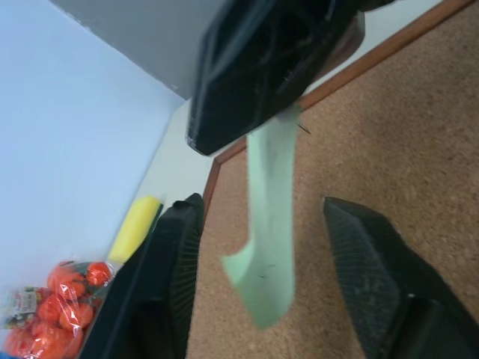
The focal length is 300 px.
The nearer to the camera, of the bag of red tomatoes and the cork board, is the cork board.
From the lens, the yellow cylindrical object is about 44 centimetres away.
